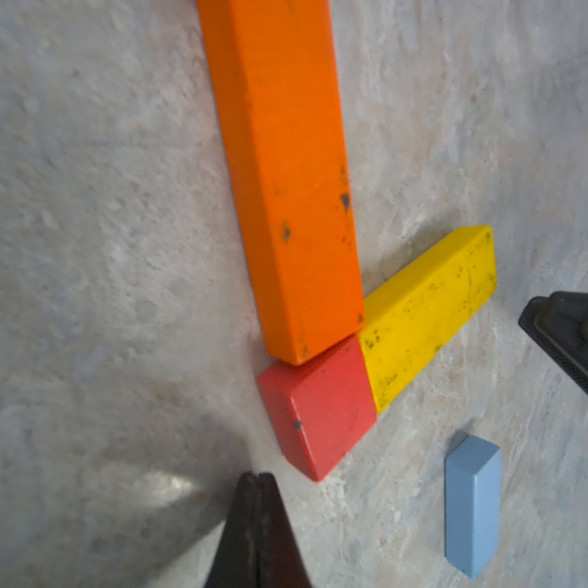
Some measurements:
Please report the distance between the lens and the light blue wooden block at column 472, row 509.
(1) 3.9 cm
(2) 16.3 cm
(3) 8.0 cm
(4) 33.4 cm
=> (2)
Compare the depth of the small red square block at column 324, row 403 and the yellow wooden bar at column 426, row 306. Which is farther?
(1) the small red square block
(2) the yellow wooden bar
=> (2)
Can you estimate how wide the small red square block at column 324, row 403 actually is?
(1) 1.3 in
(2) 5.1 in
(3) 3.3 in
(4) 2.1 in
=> (1)
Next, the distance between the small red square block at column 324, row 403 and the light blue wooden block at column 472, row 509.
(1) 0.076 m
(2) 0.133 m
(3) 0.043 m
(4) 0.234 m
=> (2)
